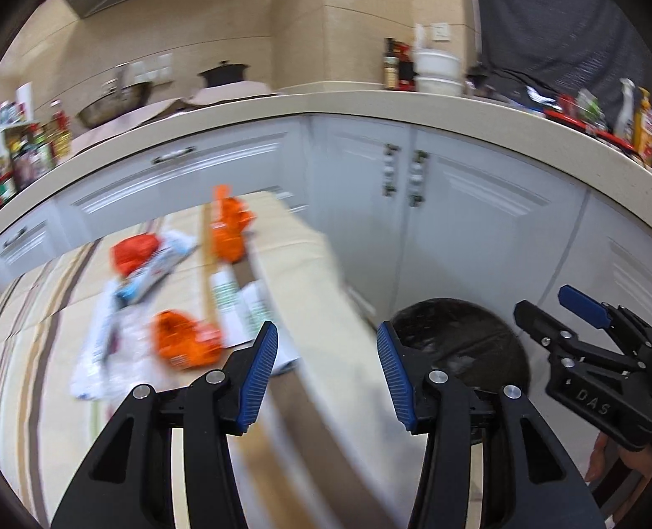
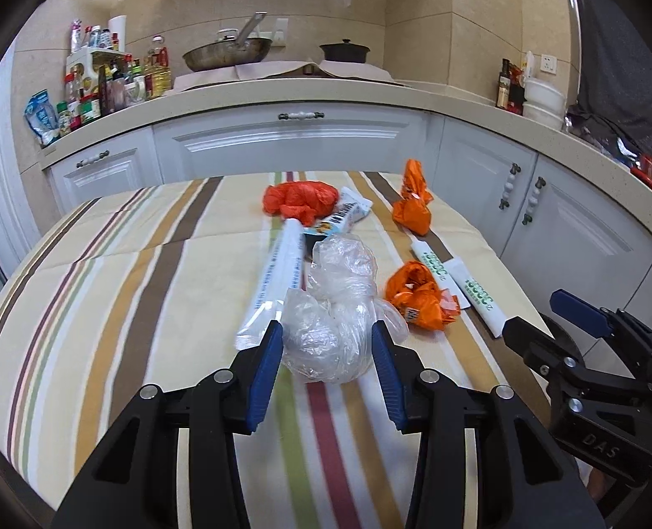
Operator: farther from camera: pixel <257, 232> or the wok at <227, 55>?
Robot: the wok at <227, 55>
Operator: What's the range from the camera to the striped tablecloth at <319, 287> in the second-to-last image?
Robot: 0.238 metres
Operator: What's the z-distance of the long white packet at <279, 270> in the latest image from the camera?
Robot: 0.195 metres
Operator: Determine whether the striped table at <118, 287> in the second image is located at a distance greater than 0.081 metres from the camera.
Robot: yes
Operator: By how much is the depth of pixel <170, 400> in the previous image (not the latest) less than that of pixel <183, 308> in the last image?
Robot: 0.122 metres
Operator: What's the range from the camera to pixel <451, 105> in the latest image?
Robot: 0.556 metres
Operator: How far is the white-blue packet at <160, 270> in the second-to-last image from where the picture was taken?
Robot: 0.241 metres
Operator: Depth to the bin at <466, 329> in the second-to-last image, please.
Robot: 0.431 metres
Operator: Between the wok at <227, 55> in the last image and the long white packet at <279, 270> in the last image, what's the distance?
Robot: 0.772 metres
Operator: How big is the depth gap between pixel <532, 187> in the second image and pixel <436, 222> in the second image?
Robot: 0.096 metres
